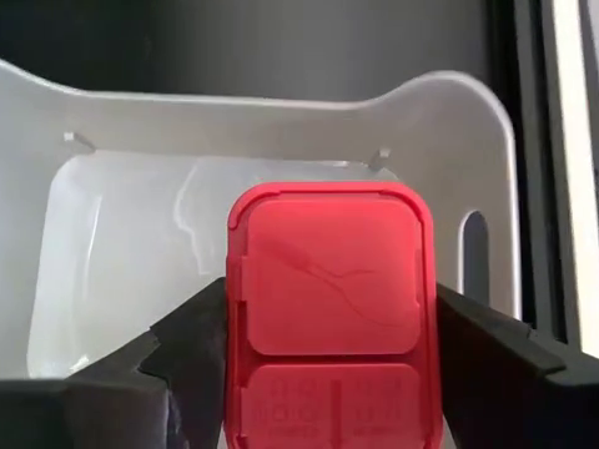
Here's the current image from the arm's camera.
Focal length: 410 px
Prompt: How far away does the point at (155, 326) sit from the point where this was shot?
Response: Roughly 0.075 meters.

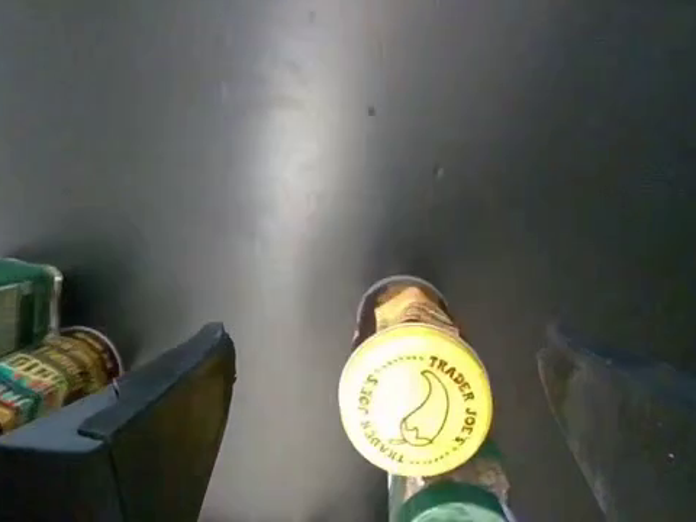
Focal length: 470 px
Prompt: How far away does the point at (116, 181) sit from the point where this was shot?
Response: Roughly 0.254 meters.

